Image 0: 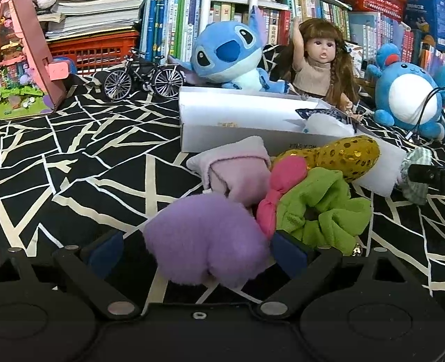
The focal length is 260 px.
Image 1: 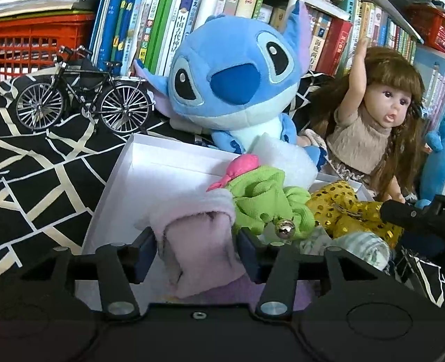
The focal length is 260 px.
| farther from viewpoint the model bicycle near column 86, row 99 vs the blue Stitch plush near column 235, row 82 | The model bicycle |
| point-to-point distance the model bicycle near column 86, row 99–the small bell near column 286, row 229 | 26.9 centimeters |
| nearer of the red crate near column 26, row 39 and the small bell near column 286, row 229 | The small bell |
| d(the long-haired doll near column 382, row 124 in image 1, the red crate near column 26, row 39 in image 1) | 48.8 centimeters |
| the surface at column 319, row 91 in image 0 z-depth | 54.0 centimeters |
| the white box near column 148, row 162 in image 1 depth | 25.9 centimeters |
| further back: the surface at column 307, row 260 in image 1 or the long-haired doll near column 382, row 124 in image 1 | The long-haired doll near column 382, row 124 in image 1 |
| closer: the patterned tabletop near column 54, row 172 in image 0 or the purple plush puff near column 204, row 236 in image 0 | The purple plush puff |
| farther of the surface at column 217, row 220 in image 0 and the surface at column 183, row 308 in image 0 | The surface at column 217, row 220 in image 0 |
